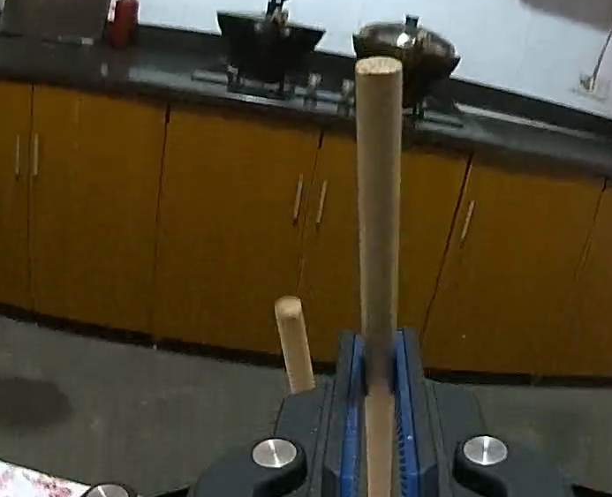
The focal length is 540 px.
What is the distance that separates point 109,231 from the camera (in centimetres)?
139.7

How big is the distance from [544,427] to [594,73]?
130.9cm

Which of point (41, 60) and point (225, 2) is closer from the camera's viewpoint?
point (41, 60)

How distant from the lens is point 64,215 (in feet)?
4.523

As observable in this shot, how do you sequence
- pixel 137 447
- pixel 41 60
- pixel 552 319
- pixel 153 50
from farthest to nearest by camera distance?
pixel 153 50
pixel 552 319
pixel 41 60
pixel 137 447

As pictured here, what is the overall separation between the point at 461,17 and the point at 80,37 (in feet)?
4.344

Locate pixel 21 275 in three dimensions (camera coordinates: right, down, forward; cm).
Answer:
(-84.4, 9.2, 145.6)

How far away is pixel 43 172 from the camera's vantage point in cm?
132.8

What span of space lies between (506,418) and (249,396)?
75.5 centimetres

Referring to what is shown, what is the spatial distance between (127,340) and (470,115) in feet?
4.161

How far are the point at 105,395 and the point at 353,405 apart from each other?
4.664 ft

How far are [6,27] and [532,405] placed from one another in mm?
2193

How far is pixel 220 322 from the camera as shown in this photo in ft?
4.962

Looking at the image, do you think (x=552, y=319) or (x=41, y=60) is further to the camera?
(x=552, y=319)

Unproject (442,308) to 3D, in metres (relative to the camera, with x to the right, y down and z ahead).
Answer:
(0.385, 0.173, 1.508)

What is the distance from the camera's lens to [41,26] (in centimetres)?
163.3

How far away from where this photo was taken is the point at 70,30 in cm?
164.8

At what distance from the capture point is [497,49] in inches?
69.01

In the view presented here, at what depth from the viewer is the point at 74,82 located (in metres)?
1.239

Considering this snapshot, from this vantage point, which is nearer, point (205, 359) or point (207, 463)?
point (207, 463)

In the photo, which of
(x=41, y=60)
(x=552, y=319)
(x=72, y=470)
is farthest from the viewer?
(x=552, y=319)

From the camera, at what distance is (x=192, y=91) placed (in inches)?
49.57

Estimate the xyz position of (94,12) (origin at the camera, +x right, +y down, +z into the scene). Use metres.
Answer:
(-0.749, -0.781, 1.643)
